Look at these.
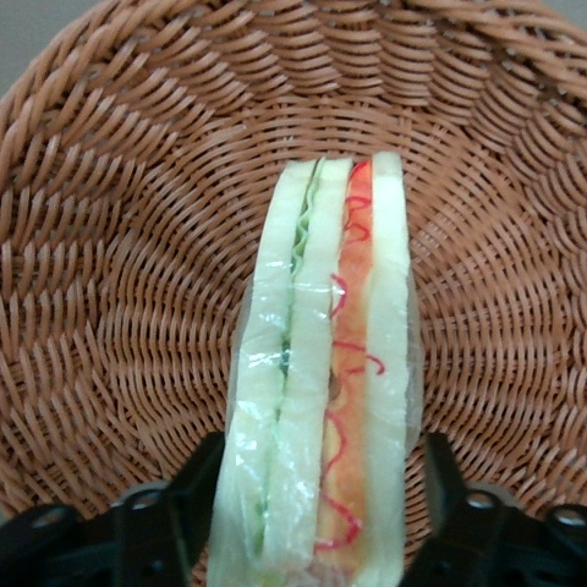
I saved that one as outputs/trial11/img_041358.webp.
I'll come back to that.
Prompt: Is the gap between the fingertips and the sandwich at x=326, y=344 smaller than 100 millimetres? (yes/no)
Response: Yes

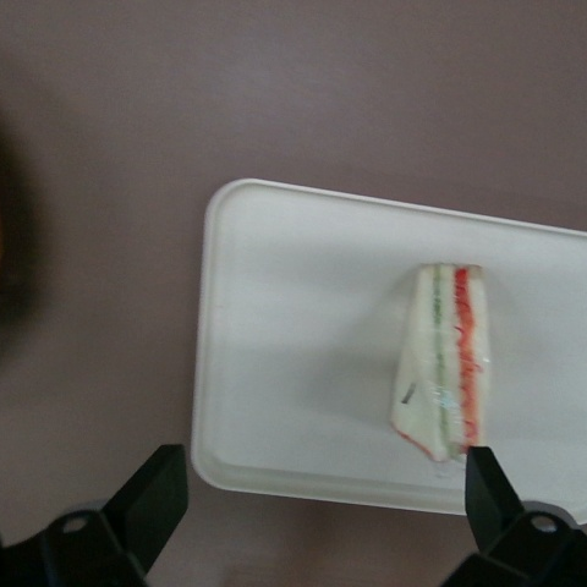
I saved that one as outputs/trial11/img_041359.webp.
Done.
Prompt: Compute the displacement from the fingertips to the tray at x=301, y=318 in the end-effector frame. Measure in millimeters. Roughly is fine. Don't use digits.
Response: Thirty-eight millimetres left, then one millimetre up, then two hundred twenty-one millimetres forward

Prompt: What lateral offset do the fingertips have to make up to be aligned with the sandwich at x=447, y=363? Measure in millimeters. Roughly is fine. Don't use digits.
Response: Sixty-seven millimetres right

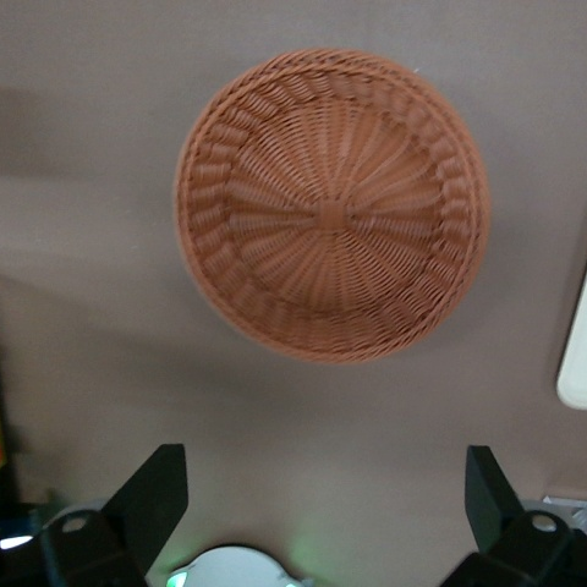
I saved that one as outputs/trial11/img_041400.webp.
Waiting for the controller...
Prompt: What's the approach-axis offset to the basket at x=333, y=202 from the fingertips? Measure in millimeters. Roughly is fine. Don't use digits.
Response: Three hundred thirty-two millimetres

